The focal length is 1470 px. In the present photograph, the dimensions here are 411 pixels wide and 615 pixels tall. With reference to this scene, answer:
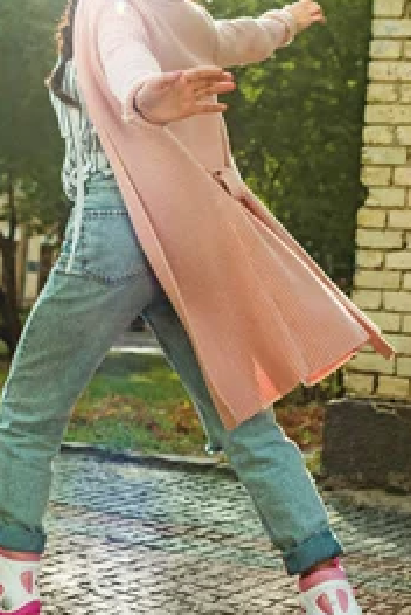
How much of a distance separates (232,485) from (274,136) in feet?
34.8

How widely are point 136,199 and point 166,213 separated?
84 mm

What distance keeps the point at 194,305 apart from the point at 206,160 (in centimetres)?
39

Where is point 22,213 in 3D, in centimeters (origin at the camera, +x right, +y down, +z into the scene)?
(-297, -151, 2368)

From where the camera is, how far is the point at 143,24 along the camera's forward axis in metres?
3.69

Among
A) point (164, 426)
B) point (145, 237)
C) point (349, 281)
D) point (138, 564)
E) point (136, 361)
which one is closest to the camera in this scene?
point (145, 237)

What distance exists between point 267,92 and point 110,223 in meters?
14.5

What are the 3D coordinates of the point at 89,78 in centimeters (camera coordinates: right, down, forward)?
(-29, -57, 367)

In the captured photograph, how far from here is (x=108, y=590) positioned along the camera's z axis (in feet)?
16.3

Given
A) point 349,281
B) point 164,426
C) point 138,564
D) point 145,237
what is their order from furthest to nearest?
point 349,281 > point 164,426 > point 138,564 > point 145,237

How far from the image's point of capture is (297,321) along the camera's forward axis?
3801mm

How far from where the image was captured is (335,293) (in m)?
3.92

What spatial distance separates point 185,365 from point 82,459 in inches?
203

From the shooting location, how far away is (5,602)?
3.73 meters

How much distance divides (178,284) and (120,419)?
8.26 meters

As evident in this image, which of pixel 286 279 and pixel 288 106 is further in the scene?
pixel 288 106

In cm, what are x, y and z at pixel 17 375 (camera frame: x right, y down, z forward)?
(-49, 18, 379)

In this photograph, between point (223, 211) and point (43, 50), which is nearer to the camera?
point (223, 211)

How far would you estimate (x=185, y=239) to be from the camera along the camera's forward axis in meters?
3.67

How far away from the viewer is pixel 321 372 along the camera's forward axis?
12.4 ft

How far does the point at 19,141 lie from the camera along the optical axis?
18897 mm

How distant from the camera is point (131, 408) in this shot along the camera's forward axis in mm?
13202

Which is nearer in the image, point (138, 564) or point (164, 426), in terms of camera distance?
point (138, 564)
